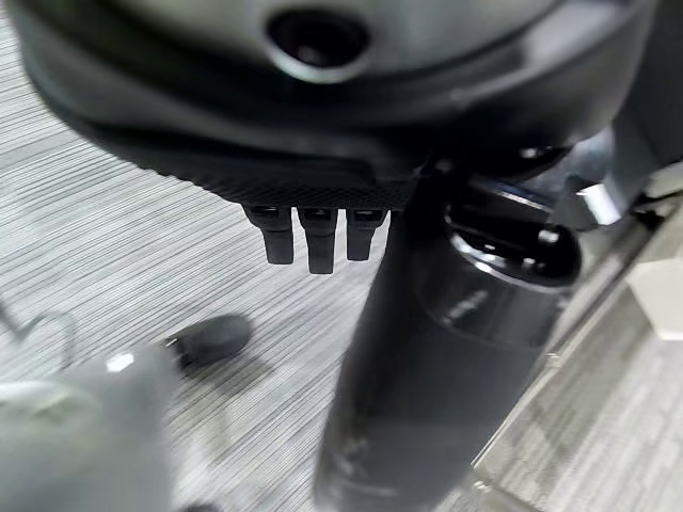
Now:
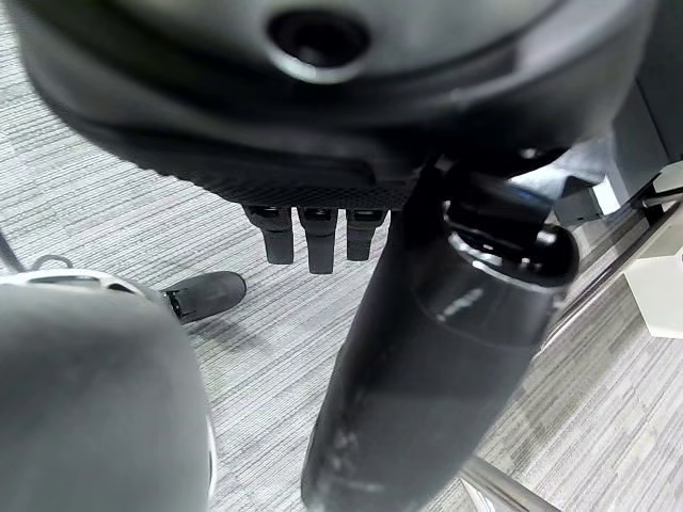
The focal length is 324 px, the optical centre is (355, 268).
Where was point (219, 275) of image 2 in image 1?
[226, 318]
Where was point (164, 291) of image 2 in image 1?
[173, 339]
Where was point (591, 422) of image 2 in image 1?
[613, 436]
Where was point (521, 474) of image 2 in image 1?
[547, 498]
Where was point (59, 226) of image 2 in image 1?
[65, 283]
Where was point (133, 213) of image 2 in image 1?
[142, 262]
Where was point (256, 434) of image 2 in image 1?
[270, 484]
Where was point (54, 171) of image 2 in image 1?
[61, 227]
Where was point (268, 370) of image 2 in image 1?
[278, 414]
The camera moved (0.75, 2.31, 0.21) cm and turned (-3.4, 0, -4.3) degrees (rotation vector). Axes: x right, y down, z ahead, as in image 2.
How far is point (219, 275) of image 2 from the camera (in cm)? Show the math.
In image 1: (226, 318)
Lens distortion: small
With the camera's turn undone = (226, 318) rotated by (3.4, 0, 4.3) degrees = (224, 289)
Disparity in y = 289 - 275 = 14 px
Pixels from centre = 289 - 268 = 21 px
Depth = (focal length * move down - pixels from centre * move ahead) / disparity = (324 * 2.31 - 21 * 0.21) / 14 = (748.44 - 4.41) / 14 = 744.03 / 14 = 53.1 cm
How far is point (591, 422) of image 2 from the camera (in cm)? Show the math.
In image 1: (613, 436)
Lens distortion: small
With the camera's turn undone = (613, 436) rotated by (3.4, 0, 4.3) degrees = (593, 430)
Disparity in y = 430 - 422 = 8 px, too small to triangulate
Estimated depth: about 85.2 cm
